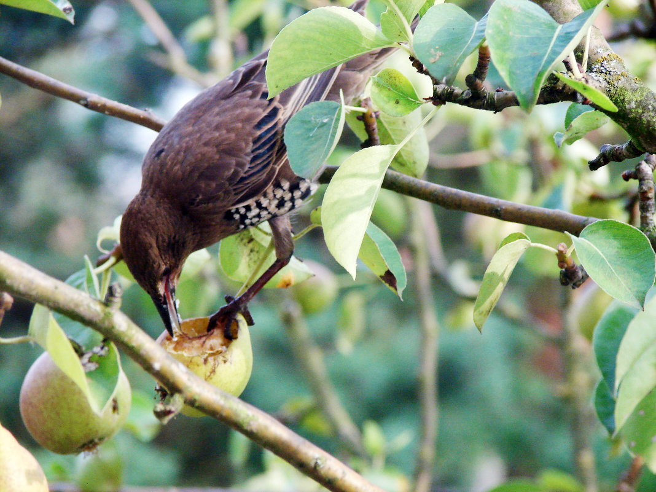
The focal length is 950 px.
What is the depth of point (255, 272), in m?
0.440
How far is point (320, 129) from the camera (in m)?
0.330
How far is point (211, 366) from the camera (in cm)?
38.5
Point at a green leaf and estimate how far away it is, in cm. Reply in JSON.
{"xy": [353, 201], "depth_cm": 32.1}
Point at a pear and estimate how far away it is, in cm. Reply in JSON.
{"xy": [69, 410], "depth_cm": 37.7}
